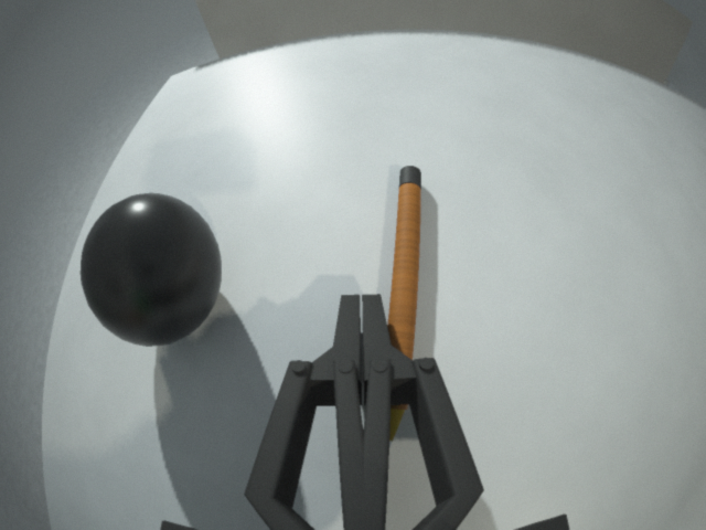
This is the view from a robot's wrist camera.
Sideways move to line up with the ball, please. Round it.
Left by 8 centimeters.
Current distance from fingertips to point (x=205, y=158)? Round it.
17 centimeters.
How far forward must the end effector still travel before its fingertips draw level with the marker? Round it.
1 centimeter.
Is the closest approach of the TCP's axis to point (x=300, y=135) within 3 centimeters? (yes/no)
No.
